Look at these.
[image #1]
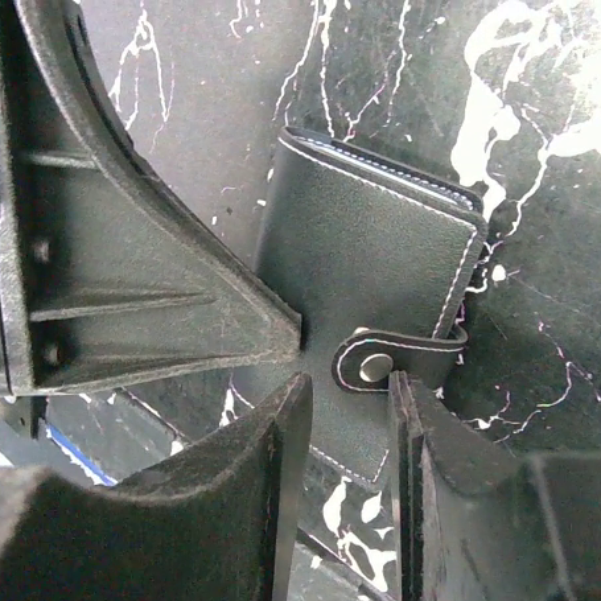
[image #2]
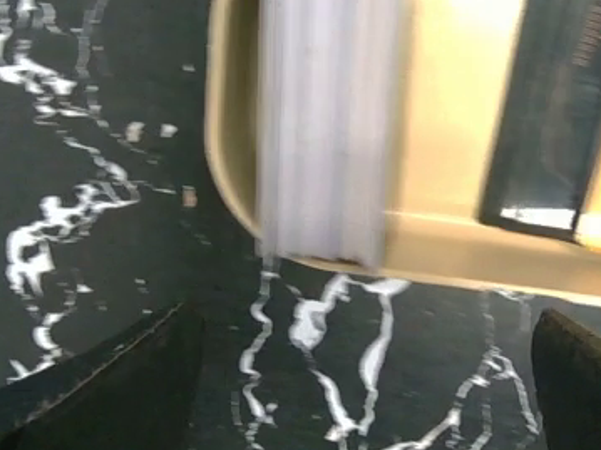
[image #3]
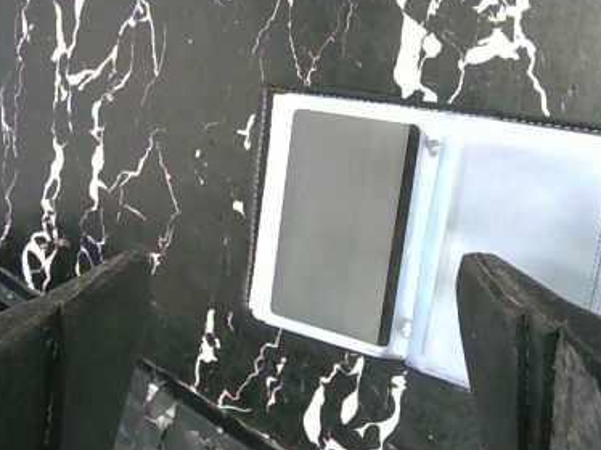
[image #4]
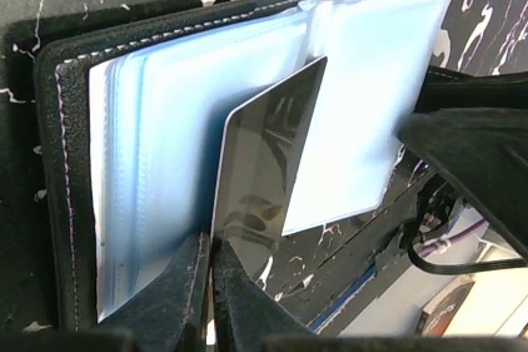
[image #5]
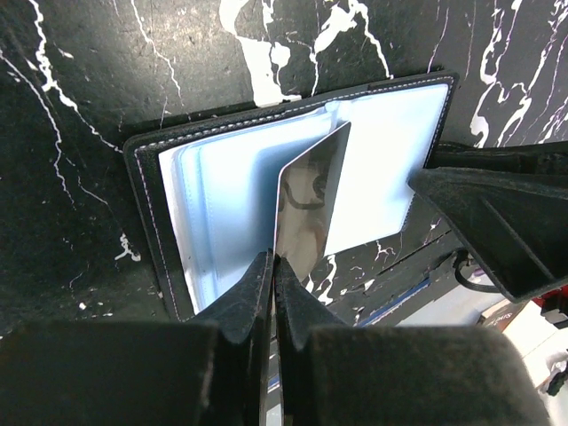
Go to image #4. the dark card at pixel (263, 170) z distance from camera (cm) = 14.9
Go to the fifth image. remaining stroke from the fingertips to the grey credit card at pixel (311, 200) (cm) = 2.0
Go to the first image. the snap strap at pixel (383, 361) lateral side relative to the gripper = right
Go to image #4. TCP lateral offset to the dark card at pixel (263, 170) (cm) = right 1.6
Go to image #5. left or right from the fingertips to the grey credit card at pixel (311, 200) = right
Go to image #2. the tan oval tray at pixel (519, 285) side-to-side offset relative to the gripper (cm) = right 4.4
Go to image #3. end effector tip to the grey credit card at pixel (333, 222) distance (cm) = 10.0
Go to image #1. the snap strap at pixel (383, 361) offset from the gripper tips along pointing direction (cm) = 0.9
